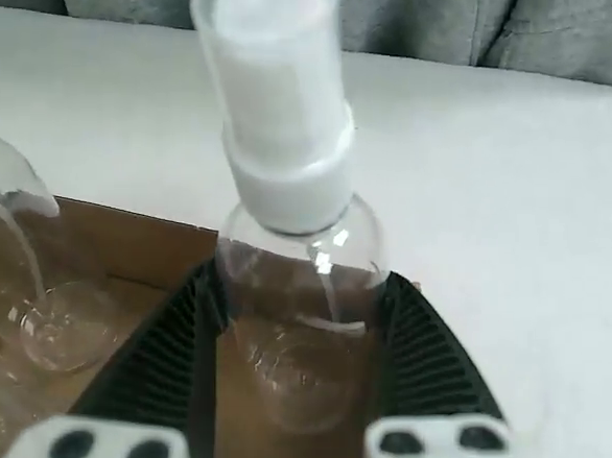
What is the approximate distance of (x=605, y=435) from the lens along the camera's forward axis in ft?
0.592

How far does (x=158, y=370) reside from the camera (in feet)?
0.309

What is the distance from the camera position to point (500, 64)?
0.314m

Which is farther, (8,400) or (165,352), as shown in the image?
(8,400)

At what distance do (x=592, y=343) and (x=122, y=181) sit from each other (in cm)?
23.2

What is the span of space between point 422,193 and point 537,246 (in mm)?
61

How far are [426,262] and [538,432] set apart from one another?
8.1 cm

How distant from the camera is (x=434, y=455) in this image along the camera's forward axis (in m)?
0.071

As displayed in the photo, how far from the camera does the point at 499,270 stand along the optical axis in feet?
0.724

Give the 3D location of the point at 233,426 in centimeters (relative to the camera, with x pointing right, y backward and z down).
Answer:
(-2.7, -17.4, 7.3)

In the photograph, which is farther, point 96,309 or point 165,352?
point 96,309

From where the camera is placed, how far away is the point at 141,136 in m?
0.262

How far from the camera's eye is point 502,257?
22.5 centimetres

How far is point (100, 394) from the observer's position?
86 mm

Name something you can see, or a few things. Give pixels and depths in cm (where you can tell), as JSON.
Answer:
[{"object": "brown box wall", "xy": [121, 231], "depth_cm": 17.7}, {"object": "clear bottle", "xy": [298, 241]}]

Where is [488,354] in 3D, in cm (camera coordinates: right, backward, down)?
(7.6, -19.6, 5.2)

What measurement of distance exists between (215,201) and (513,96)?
199 millimetres
